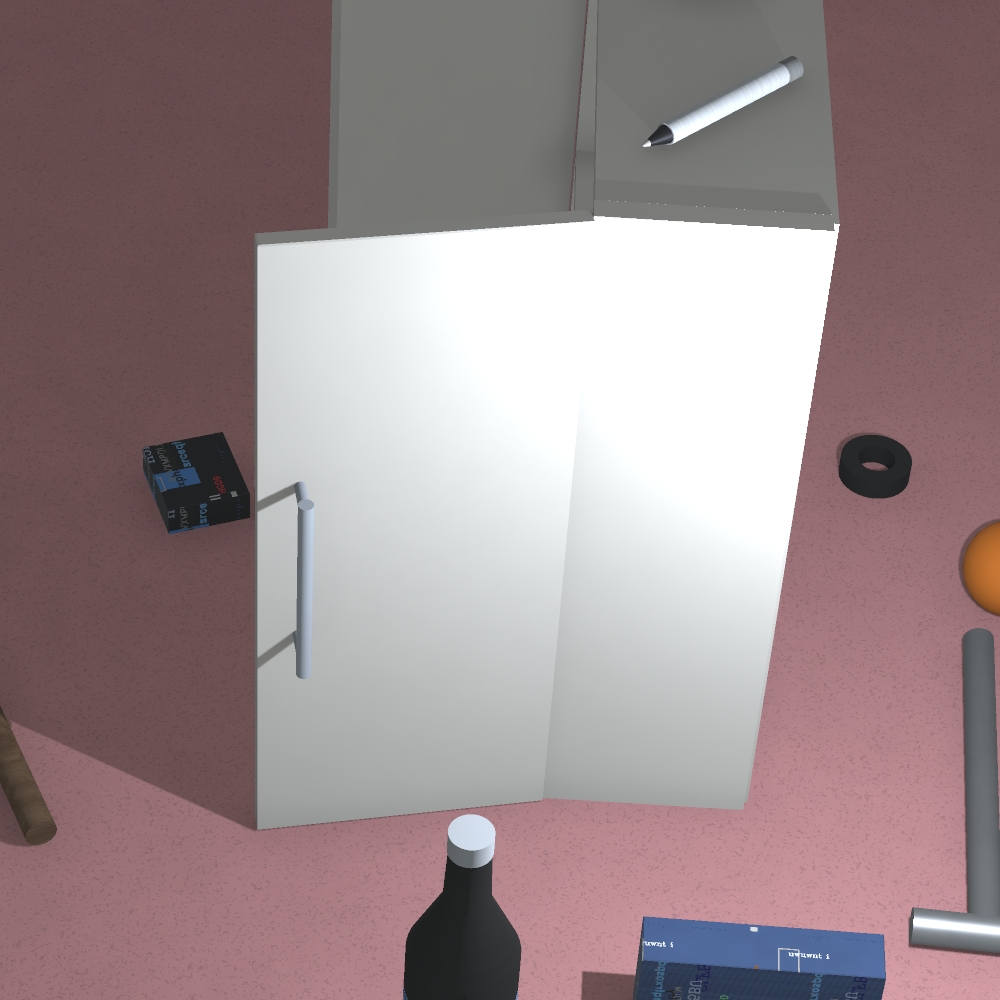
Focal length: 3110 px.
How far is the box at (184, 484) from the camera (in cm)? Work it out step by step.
Real size: about 7.5 cm
Endpoints: (151, 491), (240, 473)
Size in pixels = sqrt((240 - 151)^2 + (491 - 473)^2) = 91 px
Depth = focal length * real size / size in pixels = 3110 * 7.5 / 91 = 256.3 cm
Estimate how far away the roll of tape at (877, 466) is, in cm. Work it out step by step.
Real size: about 6.0 cm
Endpoints: (840, 460), (909, 472)
Size in pixels = sqrt((909 - 840)^2 + (472 - 460)^2) = 70 px
Depth = focal length * real size / size in pixels = 3110 * 6.0 / 70 = 266.6 cm
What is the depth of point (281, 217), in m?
2.896
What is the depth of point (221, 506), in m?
2.573
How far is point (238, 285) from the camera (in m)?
2.819
